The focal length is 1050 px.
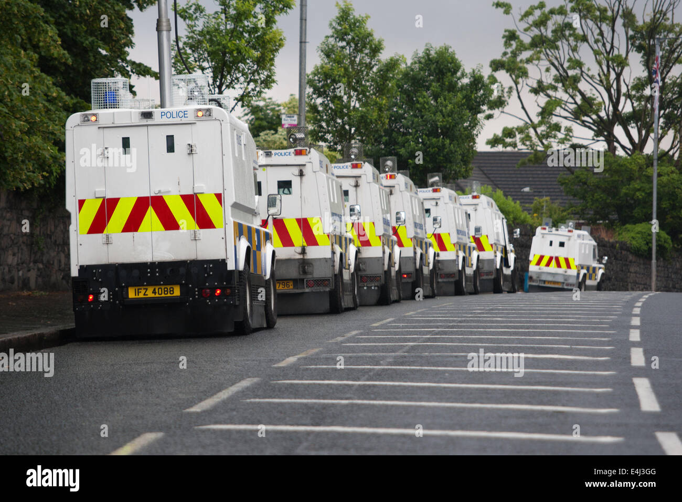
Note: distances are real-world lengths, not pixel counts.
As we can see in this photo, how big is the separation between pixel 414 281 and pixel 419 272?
0.28 meters

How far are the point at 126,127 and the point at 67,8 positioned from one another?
32.9 feet

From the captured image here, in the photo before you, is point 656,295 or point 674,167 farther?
point 674,167

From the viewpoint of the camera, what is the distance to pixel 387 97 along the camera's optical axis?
35562mm

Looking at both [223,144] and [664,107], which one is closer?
[223,144]

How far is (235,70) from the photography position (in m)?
25.8

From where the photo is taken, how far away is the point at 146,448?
19.4 ft

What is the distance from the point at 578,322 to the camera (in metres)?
15.8

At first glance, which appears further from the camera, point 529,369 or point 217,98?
point 217,98

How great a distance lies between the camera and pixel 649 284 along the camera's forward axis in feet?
190

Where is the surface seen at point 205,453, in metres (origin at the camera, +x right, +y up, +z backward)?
(-0.73, -1.10, -5.69)

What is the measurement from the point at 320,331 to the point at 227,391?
621 centimetres

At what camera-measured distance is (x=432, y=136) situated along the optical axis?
42219 millimetres

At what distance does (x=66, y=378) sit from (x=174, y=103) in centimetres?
608

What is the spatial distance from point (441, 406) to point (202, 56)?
66.2ft

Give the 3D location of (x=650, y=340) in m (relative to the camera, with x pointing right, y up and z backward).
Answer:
(3.67, -1.06, -12.45)

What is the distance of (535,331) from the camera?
13797 millimetres

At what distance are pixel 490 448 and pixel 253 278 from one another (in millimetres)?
8757

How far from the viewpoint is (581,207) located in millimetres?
55750

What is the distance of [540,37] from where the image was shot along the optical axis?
2018 inches
